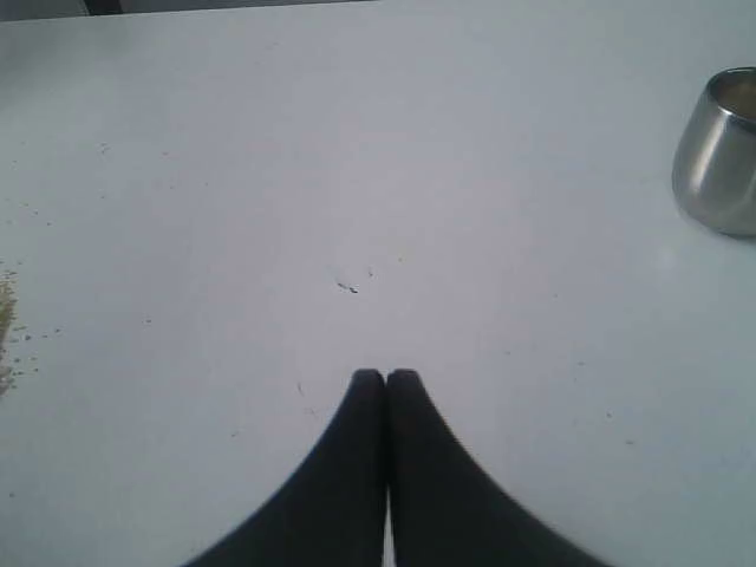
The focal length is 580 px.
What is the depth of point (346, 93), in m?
0.495
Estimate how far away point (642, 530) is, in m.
0.224
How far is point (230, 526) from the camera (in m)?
0.237
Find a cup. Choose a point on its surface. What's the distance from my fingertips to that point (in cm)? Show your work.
Where the fingertips would meet: at (384, 412), depth: about 12.0 cm
Cup: at (718, 154), depth: about 30.7 cm
Forward = object depth - fingertip depth = 30.7 - 12.0 = 18.7 cm
Right of the fingertips: about 17.7 cm
Down from the fingertips: about -8.6 cm
Distance = sqrt(forward^2 + right^2 + down^2) = sqrt(18.7^2 + 17.7^2 + (-8.6)^2) = 27.1 cm
